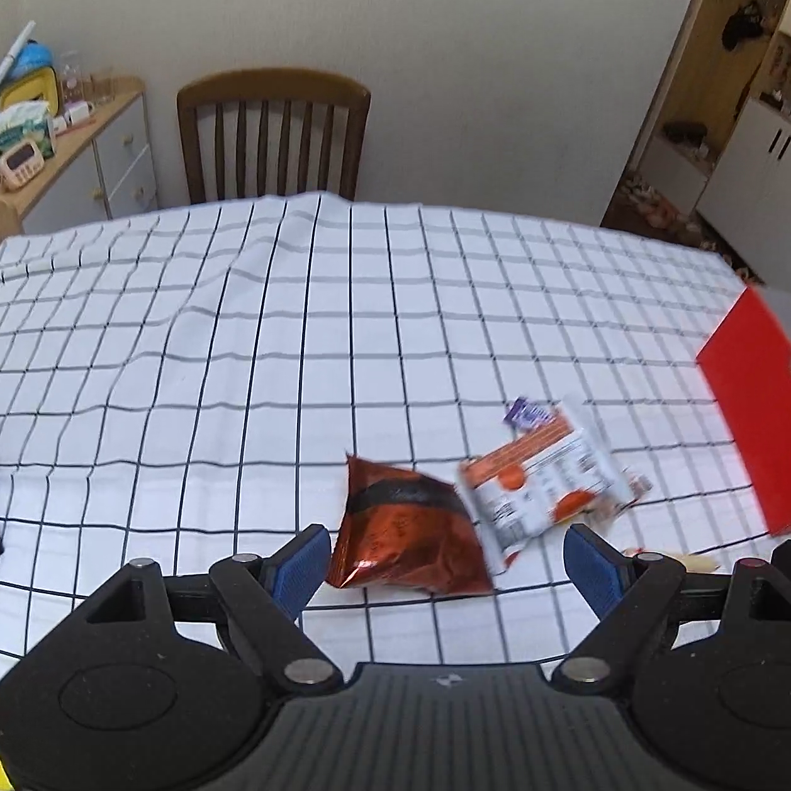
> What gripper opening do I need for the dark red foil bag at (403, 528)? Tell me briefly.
Probably around 0.071 m.
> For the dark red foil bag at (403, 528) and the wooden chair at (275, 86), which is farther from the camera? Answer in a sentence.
My answer is the wooden chair.
